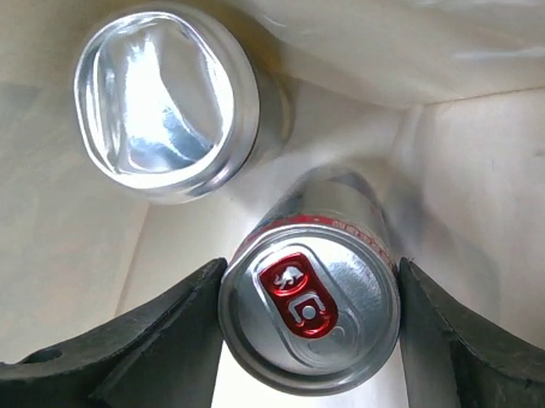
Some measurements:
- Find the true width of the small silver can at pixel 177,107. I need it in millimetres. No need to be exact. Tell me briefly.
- Maybe 52 mm.
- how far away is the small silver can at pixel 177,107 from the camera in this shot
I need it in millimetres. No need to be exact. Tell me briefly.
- Its depth is about 128 mm.
